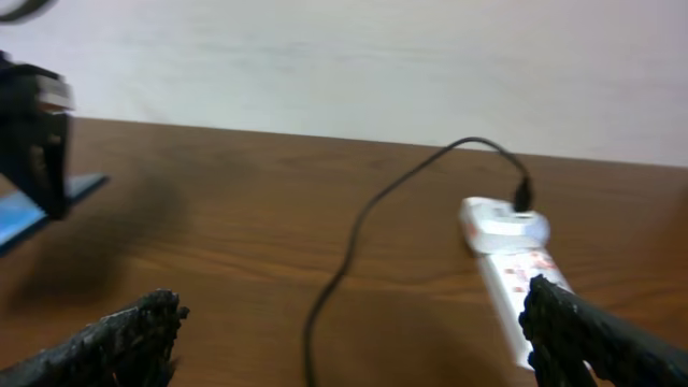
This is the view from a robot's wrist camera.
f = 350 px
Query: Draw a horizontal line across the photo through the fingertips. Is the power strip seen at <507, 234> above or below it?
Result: Above.
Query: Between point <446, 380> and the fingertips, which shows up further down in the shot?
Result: Point <446, 380>.
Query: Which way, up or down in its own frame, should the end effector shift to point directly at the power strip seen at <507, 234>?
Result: Down.
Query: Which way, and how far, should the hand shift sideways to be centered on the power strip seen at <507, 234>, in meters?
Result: Right: 0.160 m.
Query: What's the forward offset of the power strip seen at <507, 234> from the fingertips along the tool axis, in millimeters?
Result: Around 217 mm.
